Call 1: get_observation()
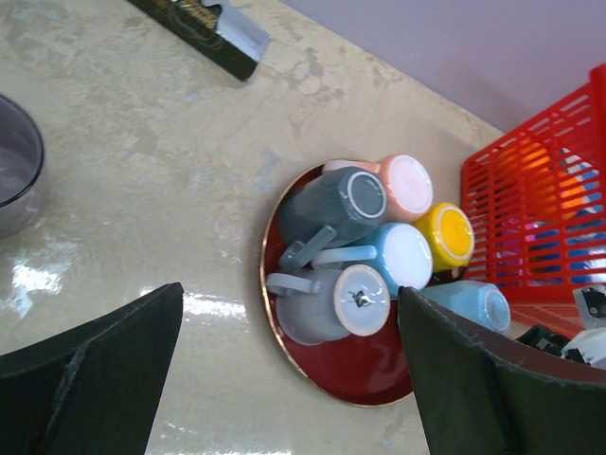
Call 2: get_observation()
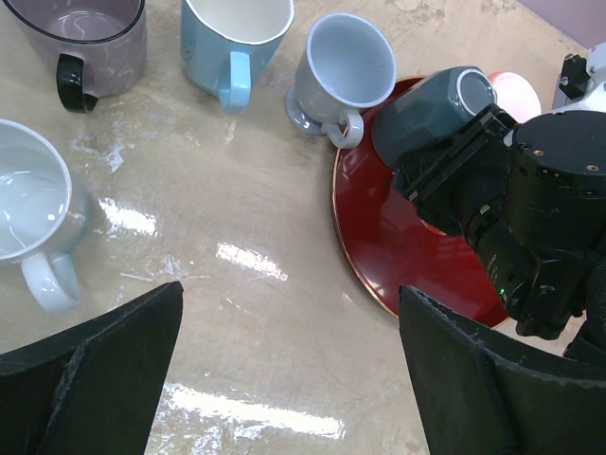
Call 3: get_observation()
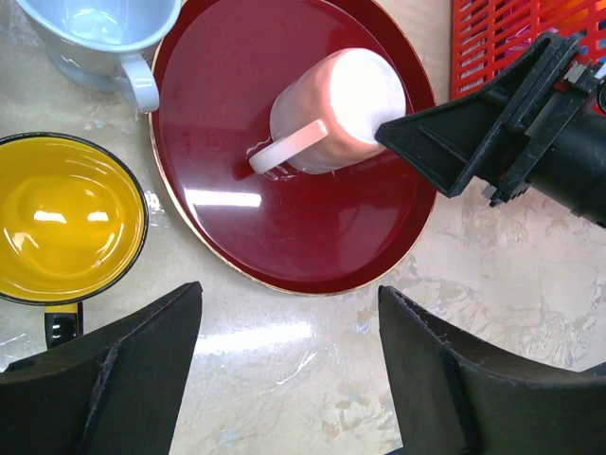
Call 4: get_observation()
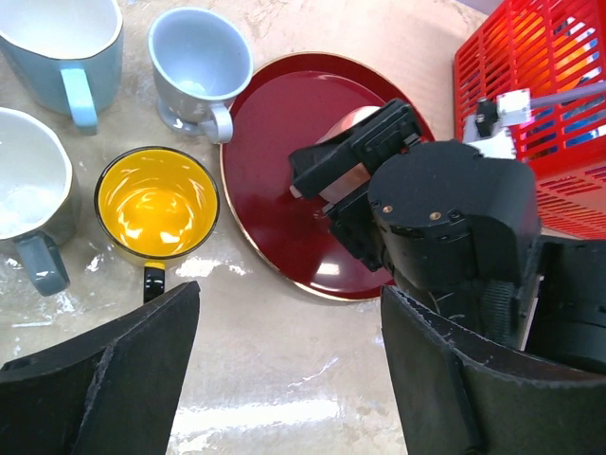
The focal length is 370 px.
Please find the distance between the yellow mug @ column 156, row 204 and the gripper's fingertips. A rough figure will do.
The distance separating the yellow mug @ column 156, row 204 from the fingertips is 23 cm.
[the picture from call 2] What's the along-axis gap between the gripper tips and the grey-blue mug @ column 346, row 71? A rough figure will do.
Only counting the approach direction, the grey-blue mug @ column 346, row 71 is forward of the fingertip plane by 27 cm.
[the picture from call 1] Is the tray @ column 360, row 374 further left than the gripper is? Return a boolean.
False
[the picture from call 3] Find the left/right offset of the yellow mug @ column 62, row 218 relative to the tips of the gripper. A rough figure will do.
Relative to the jaws, the side-to-side position of the yellow mug @ column 62, row 218 is 16 cm to the left.
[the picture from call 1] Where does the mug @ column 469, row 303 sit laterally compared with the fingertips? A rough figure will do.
The TCP must translate sideways to align with the mug @ column 469, row 303, by 18 cm to the right.
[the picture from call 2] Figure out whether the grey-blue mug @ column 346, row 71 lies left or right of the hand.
The side of the gripper that the grey-blue mug @ column 346, row 71 is on is the right.
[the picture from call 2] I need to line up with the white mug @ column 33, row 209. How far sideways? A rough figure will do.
The side-to-side move that centers the gripper on the white mug @ column 33, row 209 is 21 cm to the left.
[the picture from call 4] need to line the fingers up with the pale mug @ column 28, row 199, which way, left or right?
The lateral correction needed for the pale mug @ column 28, row 199 is to the left.
